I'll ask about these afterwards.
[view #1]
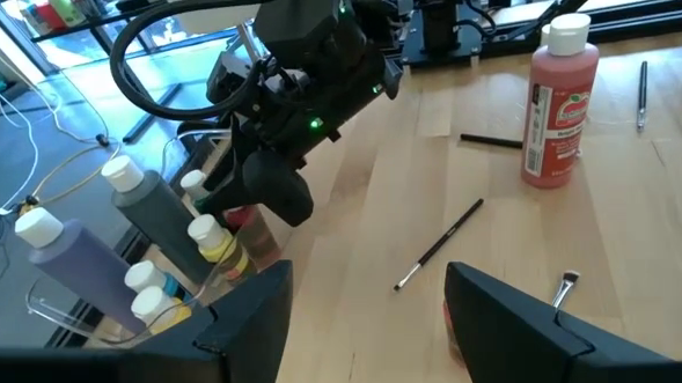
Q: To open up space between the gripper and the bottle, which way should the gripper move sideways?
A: left
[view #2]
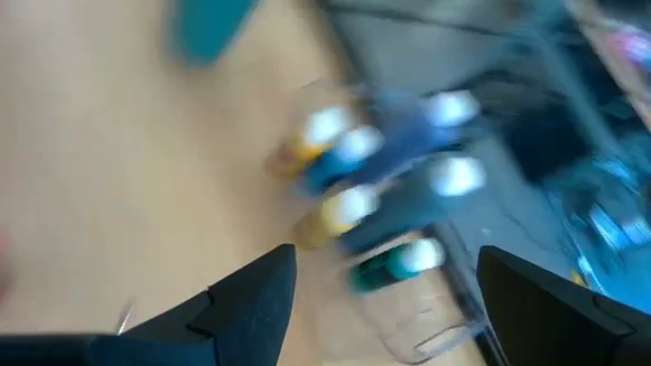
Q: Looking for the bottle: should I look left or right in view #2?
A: right
